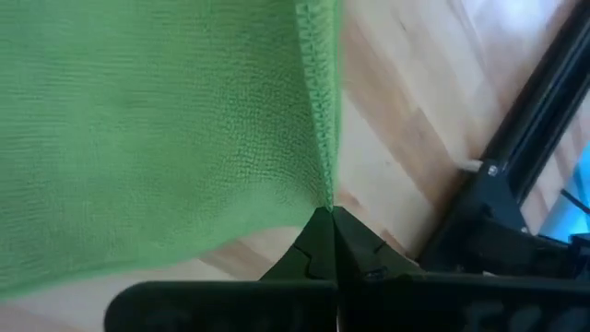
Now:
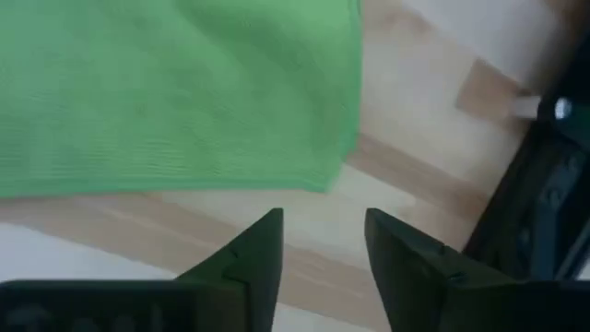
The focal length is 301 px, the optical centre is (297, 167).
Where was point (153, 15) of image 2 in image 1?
[151, 146]
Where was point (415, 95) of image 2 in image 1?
hidden
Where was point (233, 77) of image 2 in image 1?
[209, 208]
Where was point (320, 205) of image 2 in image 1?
hidden
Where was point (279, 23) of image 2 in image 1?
[259, 171]
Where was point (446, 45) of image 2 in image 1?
[369, 201]
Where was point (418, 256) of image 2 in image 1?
on the gripper
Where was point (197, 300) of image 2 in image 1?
on the gripper
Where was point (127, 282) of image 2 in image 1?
on the gripper
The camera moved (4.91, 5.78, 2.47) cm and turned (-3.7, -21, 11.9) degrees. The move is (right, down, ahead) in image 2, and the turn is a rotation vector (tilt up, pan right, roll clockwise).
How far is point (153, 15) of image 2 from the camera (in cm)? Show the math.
Same point in image 1: (151, 146)
Lens distortion: small
Without the rotation = (151, 146) rotated by (3.7, 21, -11.9) degrees = (267, 146)
Disparity in y = 146 - 15 = 131 px
Pixels from centre = 146 - 167 = -21 px
Depth = (focal length * move down - pixels from centre * move ahead) / disparity = (301 * 5.78 - (-21) * 2.47) / 131 = (1739.78 - (-51.87)) / 131 = 1791.65 / 131 = 13.7 cm
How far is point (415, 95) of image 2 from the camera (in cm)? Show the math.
Same point in image 1: hidden, so can't triangulate
Depth by eye: about 16.3 cm
